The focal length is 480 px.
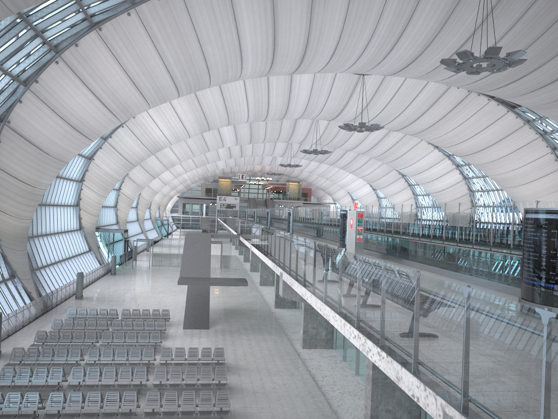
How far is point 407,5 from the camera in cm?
2659

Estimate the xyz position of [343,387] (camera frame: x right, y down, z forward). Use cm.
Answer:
(249, 693, 1881)

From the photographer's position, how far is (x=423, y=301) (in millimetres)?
4824

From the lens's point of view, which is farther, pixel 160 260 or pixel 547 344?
pixel 160 260

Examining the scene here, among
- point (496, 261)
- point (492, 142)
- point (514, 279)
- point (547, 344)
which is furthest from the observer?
point (492, 142)

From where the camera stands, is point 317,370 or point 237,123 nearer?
point 317,370

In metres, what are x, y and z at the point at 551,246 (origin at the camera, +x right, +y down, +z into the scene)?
(4.51, 0.61, 8.00)

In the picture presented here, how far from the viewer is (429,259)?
15.0 metres

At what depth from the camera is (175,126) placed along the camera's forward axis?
45.4 meters

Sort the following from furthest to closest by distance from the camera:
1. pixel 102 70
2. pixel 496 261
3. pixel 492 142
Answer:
pixel 492 142, pixel 102 70, pixel 496 261

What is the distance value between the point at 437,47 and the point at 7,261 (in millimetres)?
28701

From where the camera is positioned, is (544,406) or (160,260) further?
(160,260)

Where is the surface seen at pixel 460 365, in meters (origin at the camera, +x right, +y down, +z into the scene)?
(1.53, 1.31, 4.08)

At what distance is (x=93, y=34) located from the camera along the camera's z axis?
2366 cm

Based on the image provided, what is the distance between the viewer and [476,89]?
3673 centimetres

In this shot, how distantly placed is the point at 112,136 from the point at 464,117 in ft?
110

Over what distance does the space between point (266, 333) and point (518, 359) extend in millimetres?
23777

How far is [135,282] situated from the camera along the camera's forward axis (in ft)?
139

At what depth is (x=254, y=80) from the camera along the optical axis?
4271 cm

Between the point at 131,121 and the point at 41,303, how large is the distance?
62.8 feet

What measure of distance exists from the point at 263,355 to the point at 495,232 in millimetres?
12251

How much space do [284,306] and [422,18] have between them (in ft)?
66.7

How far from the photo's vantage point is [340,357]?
2286 cm
